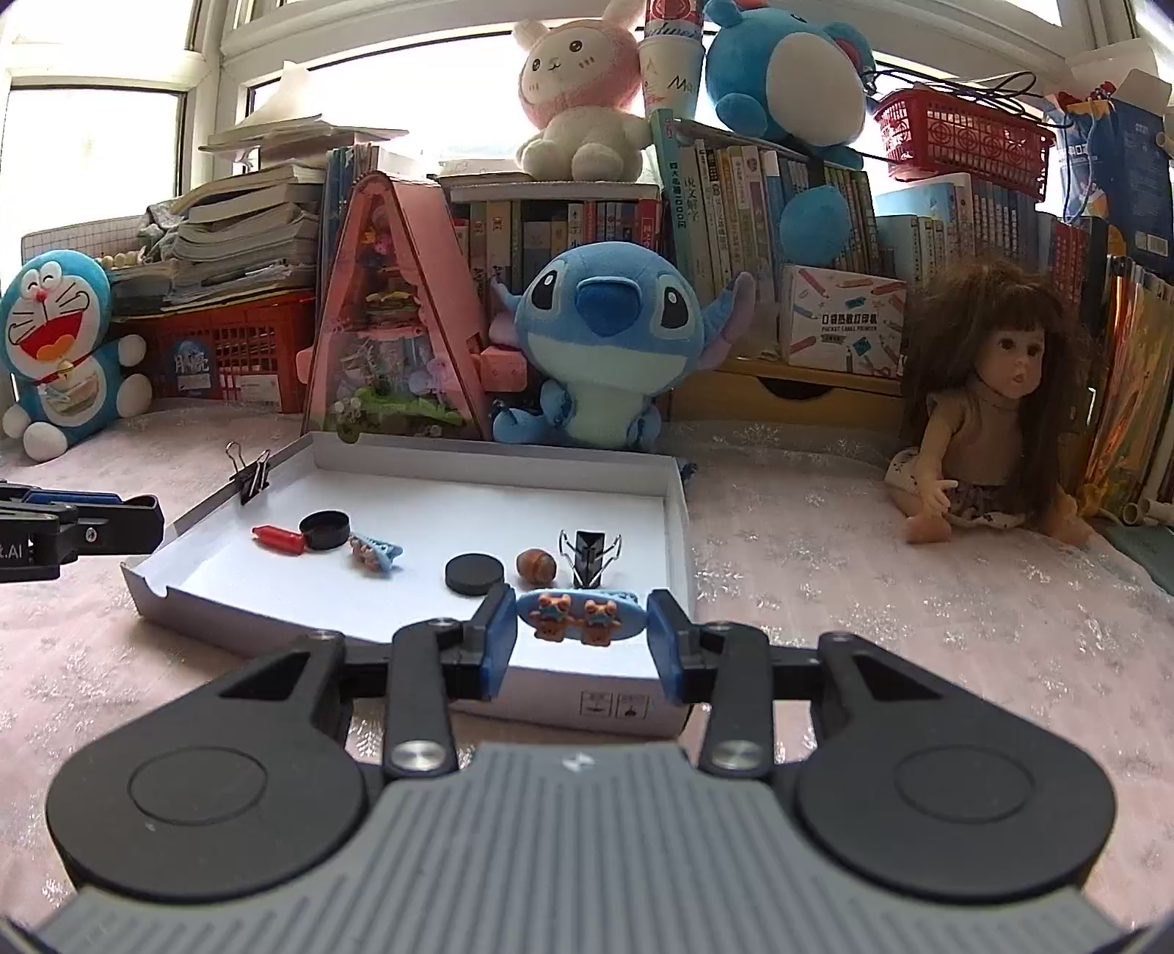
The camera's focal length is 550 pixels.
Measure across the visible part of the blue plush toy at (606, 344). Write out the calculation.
Actual size: about 17.9 cm
Edges: (517, 340), (728, 351)
Size in pixels = sqrt((728 - 517)^2 + (351 - 340)^2) = 211 px
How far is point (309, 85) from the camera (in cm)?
49.2
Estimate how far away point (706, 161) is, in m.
0.48
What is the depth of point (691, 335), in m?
0.40
